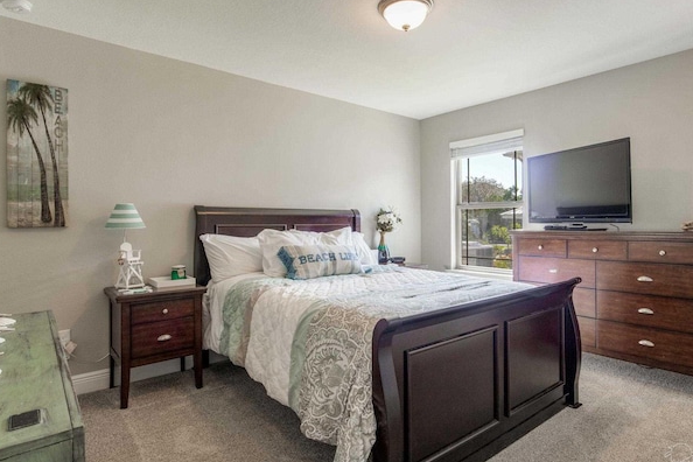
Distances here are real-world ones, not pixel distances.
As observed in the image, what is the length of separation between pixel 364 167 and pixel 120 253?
101 inches

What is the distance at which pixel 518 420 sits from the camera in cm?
209

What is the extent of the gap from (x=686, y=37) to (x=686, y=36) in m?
0.03

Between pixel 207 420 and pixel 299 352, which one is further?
pixel 207 420

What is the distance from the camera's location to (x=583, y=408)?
2.42 meters

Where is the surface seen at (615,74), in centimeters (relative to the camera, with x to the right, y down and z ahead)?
(229, -134, 337)

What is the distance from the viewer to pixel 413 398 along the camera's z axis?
1628 mm

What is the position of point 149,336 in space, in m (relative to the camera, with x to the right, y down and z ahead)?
(-1.29, 0.70, 2.67)

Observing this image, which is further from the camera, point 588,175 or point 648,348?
point 588,175

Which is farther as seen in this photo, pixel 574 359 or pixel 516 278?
pixel 516 278

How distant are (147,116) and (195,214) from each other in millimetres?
812

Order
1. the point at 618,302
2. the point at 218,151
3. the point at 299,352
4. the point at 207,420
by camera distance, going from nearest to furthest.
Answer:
the point at 299,352, the point at 207,420, the point at 618,302, the point at 218,151

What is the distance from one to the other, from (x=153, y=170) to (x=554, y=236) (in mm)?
3234

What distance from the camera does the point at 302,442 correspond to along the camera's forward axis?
6.95ft

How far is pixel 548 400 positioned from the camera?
2286mm

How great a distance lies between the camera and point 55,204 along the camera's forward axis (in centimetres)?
273

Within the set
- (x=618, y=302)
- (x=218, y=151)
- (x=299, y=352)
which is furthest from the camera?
(x=218, y=151)

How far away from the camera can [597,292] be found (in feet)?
9.79

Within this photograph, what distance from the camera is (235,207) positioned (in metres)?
3.51

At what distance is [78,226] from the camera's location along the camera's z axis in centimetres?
284

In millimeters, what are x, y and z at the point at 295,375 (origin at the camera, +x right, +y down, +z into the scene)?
(-243, 696, 1941)

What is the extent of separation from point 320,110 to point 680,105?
3.04 metres

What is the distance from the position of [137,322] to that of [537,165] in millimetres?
3471
